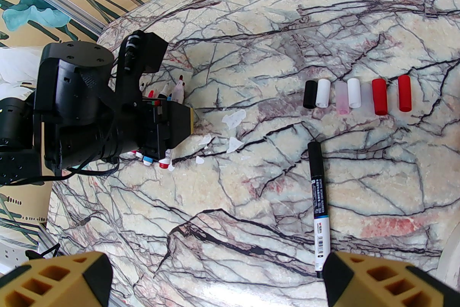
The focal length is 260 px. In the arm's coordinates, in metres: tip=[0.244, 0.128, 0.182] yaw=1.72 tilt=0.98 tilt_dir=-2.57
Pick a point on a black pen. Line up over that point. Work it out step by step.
Black pen: at (317, 175)
Going straight down, the gripper lands at: (314, 230)
Error right in the picture ~ 0.006 m
Error up in the picture ~ 0.057 m
Picture right, in the arm's axes = (cos(yaw), sin(yaw)) = (cos(1.72), sin(1.72)) = (-0.149, 0.989)
Picture up, in the arm's axes = (-sin(yaw), cos(yaw)) = (-0.989, -0.149)
Move = error right * picture right + error up * picture up = 0.006 * (-0.149, 0.989) + 0.057 * (-0.989, -0.149) = (-0.057, -0.003) m
New position = tip + move = (0.244, 0.128) + (-0.057, -0.003) = (0.187, 0.125) m
Distance to move = sqrt((-0.057)**2 + (-0.003)**2) = 0.057 m
Lined up already (within 0.02 m)? 0.057 >= 0.02, so no
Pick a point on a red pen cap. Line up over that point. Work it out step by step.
Red pen cap: at (380, 98)
Going straight down, the gripper lands at: (314, 230)
Error right in the picture ~ 0.088 m
Error up in the picture ~ 0.124 m
Picture right, in the arm's axes = (cos(yaw), sin(yaw)) = (cos(1.72), sin(1.72)) = (-0.149, 0.989)
Picture up, in the arm's axes = (-sin(yaw), cos(yaw)) = (-0.989, -0.149)
Move = error right * picture right + error up * picture up = 0.088 * (-0.149, 0.989) + 0.124 * (-0.989, -0.149) = (-0.136, 0.069) m
New position = tip + move = (0.244, 0.128) + (-0.136, 0.069) = (0.108, 0.197) m
Distance to move = sqrt((-0.136)**2 + 0.069**2) = 0.153 m
Lined up already (within 0.02 m)? 0.153 >= 0.02, so no
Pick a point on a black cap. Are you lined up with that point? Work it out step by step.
Black cap: at (310, 86)
Going straight down, the gripper lands at: (314, 230)
Error right in the picture ~ 0.012 m
Error up in the picture ~ 0.161 m
Picture right, in the arm's axes = (cos(yaw), sin(yaw)) = (cos(1.72), sin(1.72)) = (-0.149, 0.989)
Picture up, in the arm's axes = (-sin(yaw), cos(yaw)) = (-0.989, -0.149)
Move = error right * picture right + error up * picture up = 0.012 * (-0.149, 0.989) + 0.161 * (-0.989, -0.149) = (-0.161, -0.012) m
New position = tip + move = (0.244, 0.128) + (-0.161, -0.012) = (0.083, 0.116) m
Distance to move = sqrt((-0.161)**2 + (-0.012)**2) = 0.161 m
Lined up (within 0.02 m)? 0.161 >= 0.02, so no
